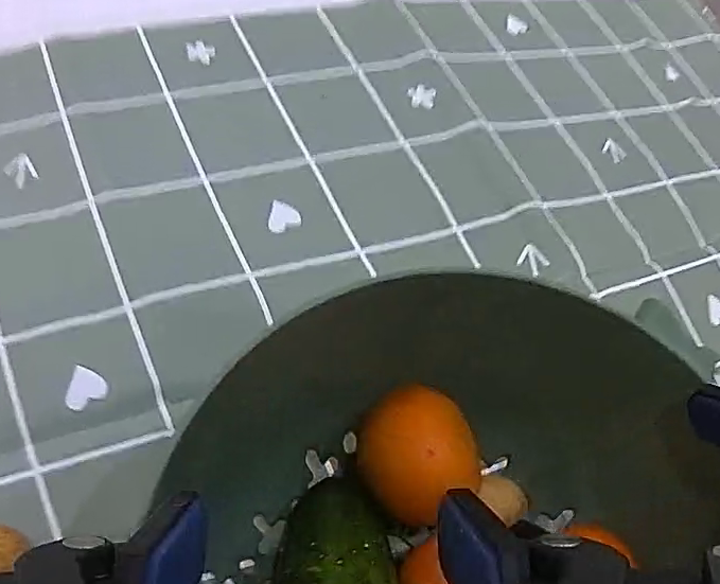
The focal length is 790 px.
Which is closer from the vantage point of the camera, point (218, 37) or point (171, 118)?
point (171, 118)

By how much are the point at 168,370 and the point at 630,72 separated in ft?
1.073

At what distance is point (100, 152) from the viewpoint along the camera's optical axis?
1.003 ft

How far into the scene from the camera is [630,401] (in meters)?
0.241

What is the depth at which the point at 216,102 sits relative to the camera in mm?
336

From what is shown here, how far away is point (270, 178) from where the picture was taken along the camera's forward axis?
1.054 feet

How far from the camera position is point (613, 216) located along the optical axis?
1.208 feet

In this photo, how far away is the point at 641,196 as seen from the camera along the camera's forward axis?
0.383 m

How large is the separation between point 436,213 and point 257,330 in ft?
0.327

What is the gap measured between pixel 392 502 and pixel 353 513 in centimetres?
1.3

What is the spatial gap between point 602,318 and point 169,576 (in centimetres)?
16.3

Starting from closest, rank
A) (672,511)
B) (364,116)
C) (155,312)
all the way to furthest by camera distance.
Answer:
(672,511), (155,312), (364,116)

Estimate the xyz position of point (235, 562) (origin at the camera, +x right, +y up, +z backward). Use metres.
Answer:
(-0.039, -0.085, -0.237)

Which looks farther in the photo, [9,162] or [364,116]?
[364,116]

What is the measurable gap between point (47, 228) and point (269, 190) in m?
0.091

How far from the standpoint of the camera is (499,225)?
34.2 cm

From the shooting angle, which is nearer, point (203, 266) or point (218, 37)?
point (203, 266)

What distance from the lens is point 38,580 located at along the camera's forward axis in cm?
8.7

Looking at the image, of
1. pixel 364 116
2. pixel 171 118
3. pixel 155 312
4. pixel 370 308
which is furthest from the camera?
pixel 364 116

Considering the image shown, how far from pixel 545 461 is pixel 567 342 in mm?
50

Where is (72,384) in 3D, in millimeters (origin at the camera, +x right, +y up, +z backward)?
(-96, -31, -252)

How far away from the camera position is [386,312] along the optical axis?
0.219 meters

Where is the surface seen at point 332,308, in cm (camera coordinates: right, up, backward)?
(-0.7, -0.4, -20.6)
